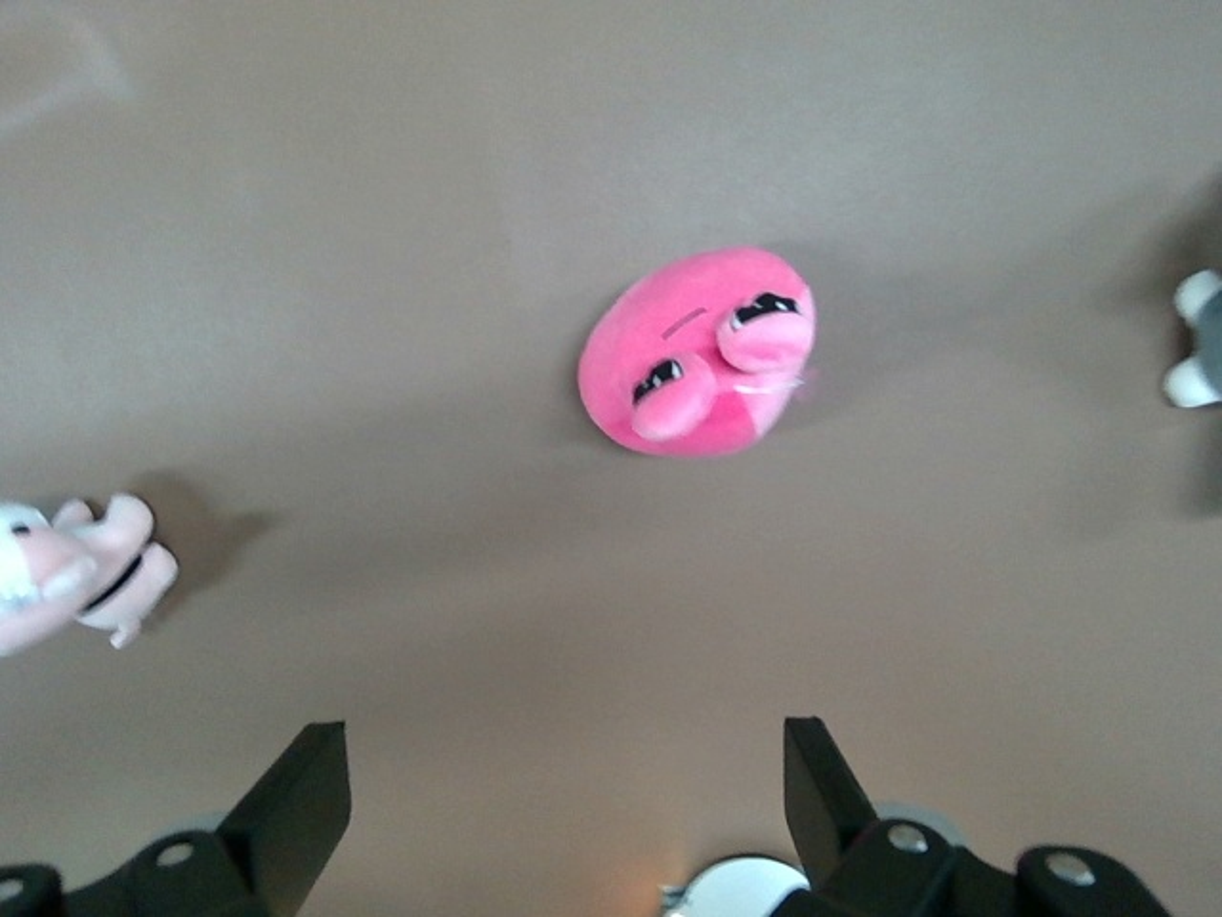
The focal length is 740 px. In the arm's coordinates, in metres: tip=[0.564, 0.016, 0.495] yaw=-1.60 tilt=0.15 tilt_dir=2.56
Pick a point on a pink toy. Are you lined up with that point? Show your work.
Pink toy: at (690, 371)
Spot straight below the gripper: (632, 435)
Offset right in the picture ≈ 0.036 m
Offset up in the picture ≈ 0.041 m
Picture right, in the arm's axes = (cos(yaw), sin(yaw)) = (cos(-1.60), sin(-1.60)) = (-0.029, -1.000)
Picture up, in the arm's axes = (-sin(yaw), cos(yaw)) = (1.000, -0.029)
Move = offset right × picture right + offset up × picture up = 0.036 × (-0.029, -1.000) + 0.041 × (1.000, -0.029) = (0.040, -0.037) m
New position = tip + move = (0.564, 0.016) + (0.040, -0.037) = (0.604, -0.021) m
Distance to move = √(0.040² + (-0.037)²) = 0.054 m
Lined up (within 0.02 m)? 0.054 ≥ 0.02, so no
